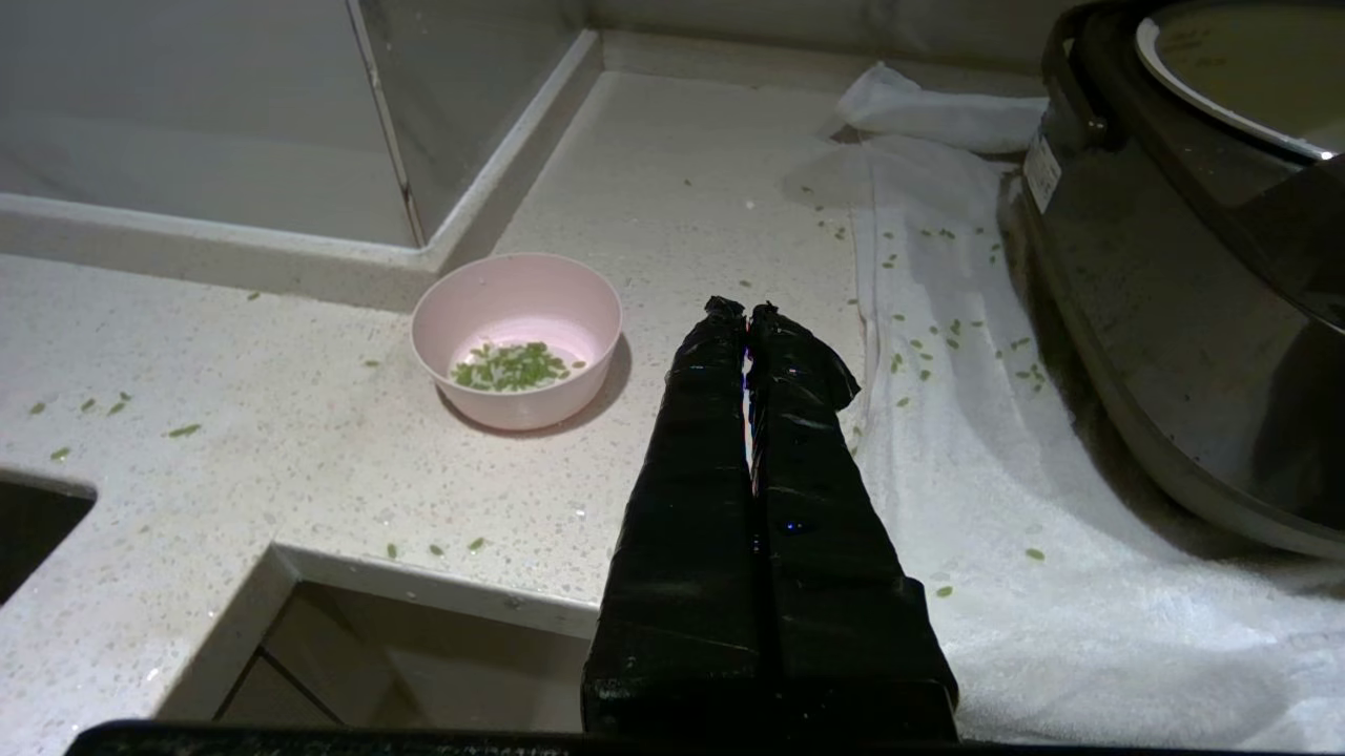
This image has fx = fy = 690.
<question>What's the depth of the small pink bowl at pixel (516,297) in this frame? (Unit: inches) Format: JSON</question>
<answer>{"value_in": 17.4}</answer>
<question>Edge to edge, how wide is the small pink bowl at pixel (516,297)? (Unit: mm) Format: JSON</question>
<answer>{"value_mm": 118}</answer>
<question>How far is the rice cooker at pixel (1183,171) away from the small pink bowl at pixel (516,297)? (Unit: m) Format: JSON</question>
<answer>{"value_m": 0.360}</answer>
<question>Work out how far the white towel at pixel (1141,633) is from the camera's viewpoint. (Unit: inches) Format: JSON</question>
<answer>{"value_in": 12.6}</answer>
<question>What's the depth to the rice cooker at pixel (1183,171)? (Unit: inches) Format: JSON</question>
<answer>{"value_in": 12.0}</answer>
